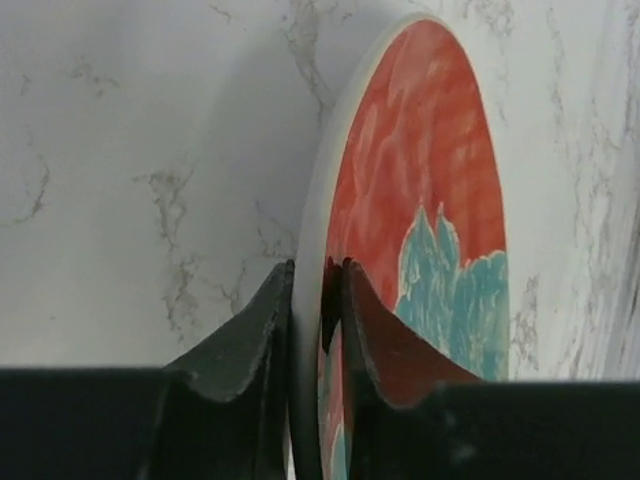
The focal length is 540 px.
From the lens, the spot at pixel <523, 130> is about 12 inches away.
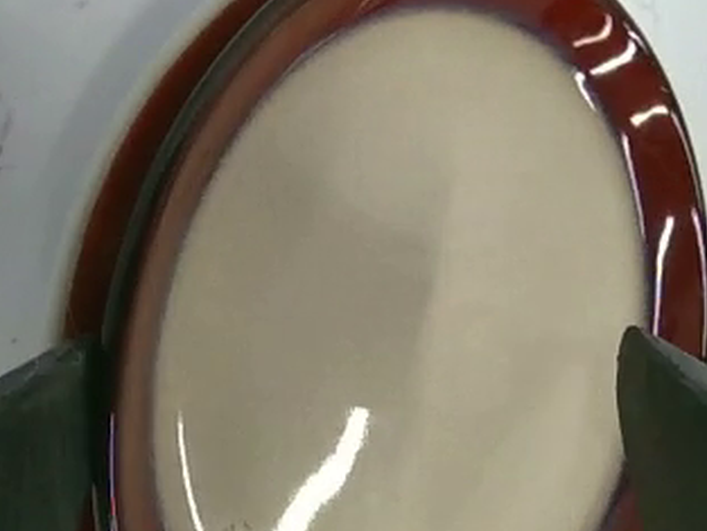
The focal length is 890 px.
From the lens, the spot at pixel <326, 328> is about 8 inches away.
